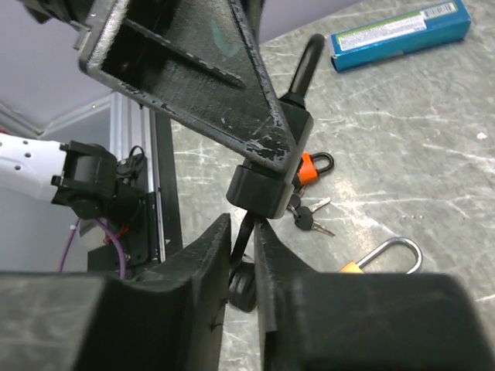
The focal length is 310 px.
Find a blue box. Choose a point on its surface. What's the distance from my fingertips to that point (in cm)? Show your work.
Where the fingertips would meet: pixel (242, 221), depth ≈ 14.9 cm
Blue box: pixel (441, 23), depth ≈ 43.0 cm
Ahead = object depth - fingertip depth = 43.0 - 14.9 = 28.1 cm
Right of the fingertips ≈ 27.4 cm
Down from the fingertips ≈ -24.8 cm
Total distance = √(ahead² + right² + down²) = √(28.1² + 27.4² + (-24.8)²) = 46.4 cm
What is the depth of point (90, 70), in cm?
11.0
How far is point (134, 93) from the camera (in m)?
0.114
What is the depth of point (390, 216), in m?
0.380
